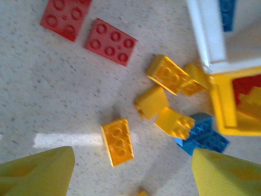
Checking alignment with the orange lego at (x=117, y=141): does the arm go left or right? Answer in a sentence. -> With respect to the fingers, the orange lego at (x=117, y=141) is located on the left.
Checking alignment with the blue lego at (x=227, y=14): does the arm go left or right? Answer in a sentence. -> With respect to the fingers, the blue lego at (x=227, y=14) is located on the right.
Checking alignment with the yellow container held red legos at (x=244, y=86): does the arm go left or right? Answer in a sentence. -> With respect to the fingers, the yellow container held red legos at (x=244, y=86) is located on the right.
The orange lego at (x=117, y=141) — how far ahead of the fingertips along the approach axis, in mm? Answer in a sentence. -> Moving straight along its axis, the tool tip reaches the level of the orange lego at (x=117, y=141) after 87 millimeters.
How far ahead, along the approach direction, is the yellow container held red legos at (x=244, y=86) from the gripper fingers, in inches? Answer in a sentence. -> The along-axis distance from the fingertips to the yellow container held red legos at (x=244, y=86) works out to 7.1 inches.
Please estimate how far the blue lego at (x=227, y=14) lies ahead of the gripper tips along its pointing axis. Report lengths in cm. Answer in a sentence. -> Moving straight along its axis, the tool tip reaches the level of the blue lego at (x=227, y=14) after 16.2 centimeters.
